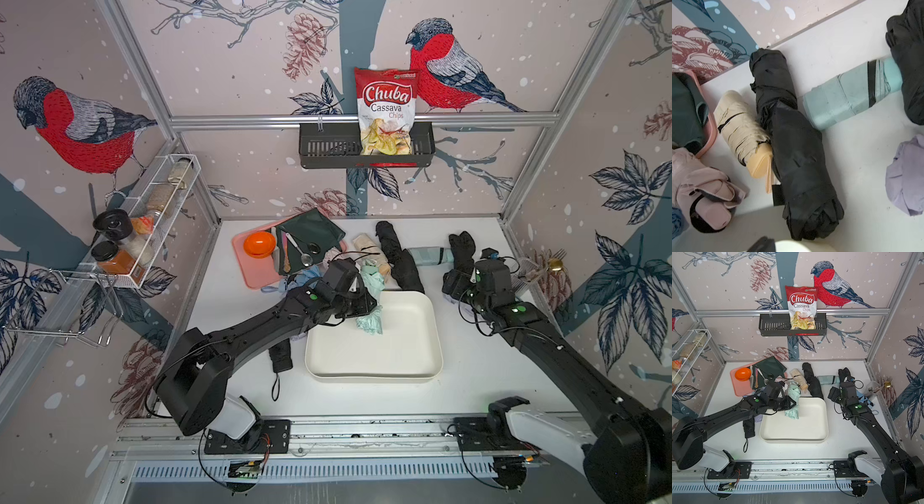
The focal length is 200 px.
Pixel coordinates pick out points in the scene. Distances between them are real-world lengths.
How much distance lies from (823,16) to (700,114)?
344 mm

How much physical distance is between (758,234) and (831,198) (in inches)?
5.75

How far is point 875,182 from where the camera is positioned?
24.7 centimetres

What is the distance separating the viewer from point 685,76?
0.611m

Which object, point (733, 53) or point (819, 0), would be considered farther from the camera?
point (733, 53)

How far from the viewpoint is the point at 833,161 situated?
0.295m

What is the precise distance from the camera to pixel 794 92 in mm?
368

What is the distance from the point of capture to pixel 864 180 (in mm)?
256

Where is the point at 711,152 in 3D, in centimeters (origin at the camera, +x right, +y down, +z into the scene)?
(-16.3, 5.0, 45.6)

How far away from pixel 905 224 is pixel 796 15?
0.464 meters

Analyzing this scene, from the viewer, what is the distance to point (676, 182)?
1.224ft

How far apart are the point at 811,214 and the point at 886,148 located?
5.09 inches

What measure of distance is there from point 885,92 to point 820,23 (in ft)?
0.831

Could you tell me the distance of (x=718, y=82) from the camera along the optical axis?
0.549 m

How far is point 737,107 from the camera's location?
15.45 inches

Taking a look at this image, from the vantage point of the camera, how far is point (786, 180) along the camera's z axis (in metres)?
0.266

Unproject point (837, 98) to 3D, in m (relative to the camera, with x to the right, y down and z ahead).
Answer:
(0.061, -0.039, 0.292)

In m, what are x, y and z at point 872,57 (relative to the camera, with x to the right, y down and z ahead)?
(0.132, -0.115, 0.330)

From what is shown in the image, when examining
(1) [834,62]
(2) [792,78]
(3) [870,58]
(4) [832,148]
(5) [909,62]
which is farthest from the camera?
(2) [792,78]

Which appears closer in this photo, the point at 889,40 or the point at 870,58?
the point at 889,40

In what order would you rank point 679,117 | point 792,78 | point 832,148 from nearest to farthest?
point 832,148, point 792,78, point 679,117

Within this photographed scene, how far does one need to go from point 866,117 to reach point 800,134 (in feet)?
0.345

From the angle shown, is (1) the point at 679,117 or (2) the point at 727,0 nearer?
(2) the point at 727,0
